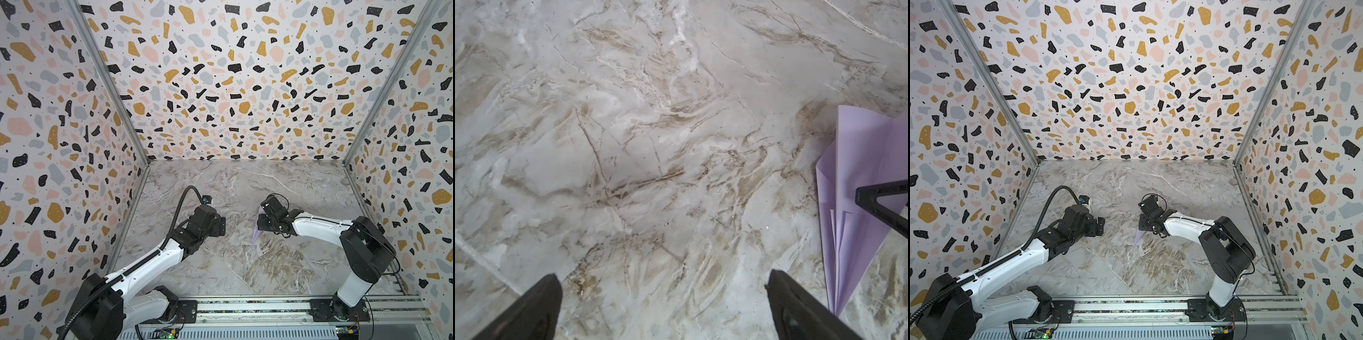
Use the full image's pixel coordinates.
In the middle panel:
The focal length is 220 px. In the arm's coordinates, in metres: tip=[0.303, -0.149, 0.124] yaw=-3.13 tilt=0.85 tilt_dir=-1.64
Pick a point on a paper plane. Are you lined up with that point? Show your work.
Paper plane: pixel (872, 172)
Spot straight below the gripper: (651, 271)
Offset right in the picture: about 0.223 m
Offset up in the picture: about 0.085 m
Picture right, in the arm's axes = (cos(yaw), sin(yaw)) = (cos(-3.13), sin(-3.13)) = (-1.000, -0.012)
Picture up, in the arm's axes = (-sin(yaw), cos(yaw)) = (0.012, -1.000)
Move = offset right * picture right + offset up * picture up = 0.223 * (-1.000, -0.012) + 0.085 * (0.012, -1.000) = (-0.222, -0.088) m
Target = tip + move = (0.303, -0.149) + (-0.222, -0.088) = (0.081, -0.237) m
Length of the move = sqrt((-0.222)^2 + (-0.088)^2) = 0.239 m
Lined up (within 0.02 m)? 0.239 >= 0.02, so no
